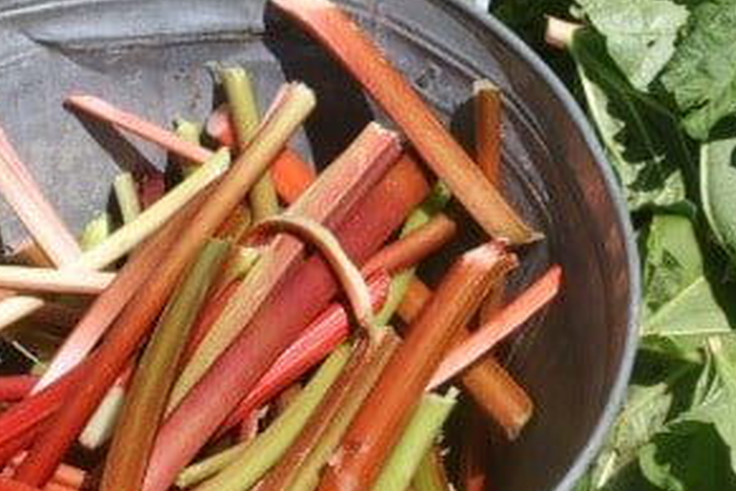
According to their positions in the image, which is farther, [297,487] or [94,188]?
[94,188]

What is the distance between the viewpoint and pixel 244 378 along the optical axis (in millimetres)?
2229

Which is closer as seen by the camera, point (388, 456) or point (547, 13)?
point (388, 456)

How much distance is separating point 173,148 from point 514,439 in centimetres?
57

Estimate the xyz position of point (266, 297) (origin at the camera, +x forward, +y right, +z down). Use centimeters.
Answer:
(227, -12, 6)

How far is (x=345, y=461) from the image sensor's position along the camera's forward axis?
2151mm

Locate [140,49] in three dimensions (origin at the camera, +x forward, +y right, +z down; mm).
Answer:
(2475, -286, -247)

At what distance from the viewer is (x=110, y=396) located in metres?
2.18

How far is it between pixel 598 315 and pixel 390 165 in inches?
13.9

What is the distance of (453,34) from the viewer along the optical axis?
2350mm

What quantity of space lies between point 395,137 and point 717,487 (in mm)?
597

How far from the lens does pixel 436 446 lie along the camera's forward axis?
2.29 meters

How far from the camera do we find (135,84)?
252cm

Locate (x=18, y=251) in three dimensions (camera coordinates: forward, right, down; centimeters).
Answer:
(253, -45, 1)

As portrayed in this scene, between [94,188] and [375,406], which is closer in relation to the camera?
[375,406]

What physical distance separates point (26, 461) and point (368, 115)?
0.69 m

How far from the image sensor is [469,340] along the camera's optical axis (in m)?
2.32

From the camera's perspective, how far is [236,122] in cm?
248

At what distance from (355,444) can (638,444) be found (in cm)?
53

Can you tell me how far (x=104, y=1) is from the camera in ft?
7.88

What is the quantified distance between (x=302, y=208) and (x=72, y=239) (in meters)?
0.31
